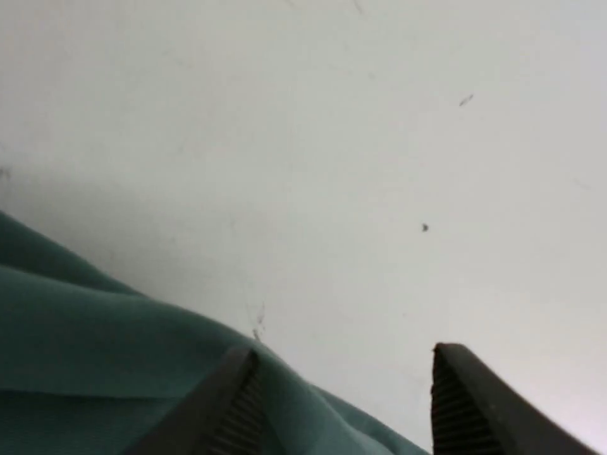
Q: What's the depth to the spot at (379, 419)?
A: 191 millimetres
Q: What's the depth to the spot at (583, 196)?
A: 216 millimetres
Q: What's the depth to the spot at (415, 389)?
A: 195 millimetres
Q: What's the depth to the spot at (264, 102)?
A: 198 millimetres
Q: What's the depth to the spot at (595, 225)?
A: 215 millimetres
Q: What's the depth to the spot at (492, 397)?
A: 89 millimetres
